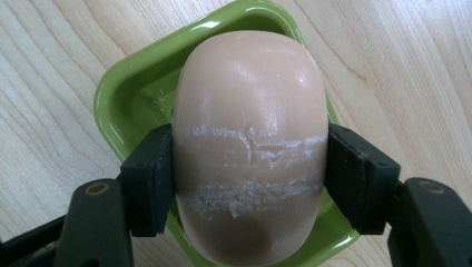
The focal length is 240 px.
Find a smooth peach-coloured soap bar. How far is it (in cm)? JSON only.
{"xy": [249, 126], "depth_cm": 7.1}
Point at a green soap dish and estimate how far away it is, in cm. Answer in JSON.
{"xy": [135, 95], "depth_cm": 11.6}
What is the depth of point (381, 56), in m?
0.155
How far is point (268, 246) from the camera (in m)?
0.081
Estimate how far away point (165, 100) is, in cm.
12.9
